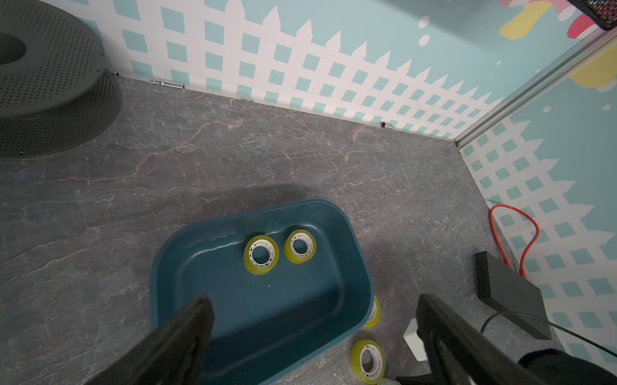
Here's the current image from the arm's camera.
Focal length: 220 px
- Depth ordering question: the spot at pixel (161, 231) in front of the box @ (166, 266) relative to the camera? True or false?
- false
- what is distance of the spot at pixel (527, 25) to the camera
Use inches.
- approx. 17.5 inches
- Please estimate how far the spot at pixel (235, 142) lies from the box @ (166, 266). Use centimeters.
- approx. 22.0 centimeters
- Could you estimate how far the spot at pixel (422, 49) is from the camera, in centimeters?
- approx. 45.4 centimeters
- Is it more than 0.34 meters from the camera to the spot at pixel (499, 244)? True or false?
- true
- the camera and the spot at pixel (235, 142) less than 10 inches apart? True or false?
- false
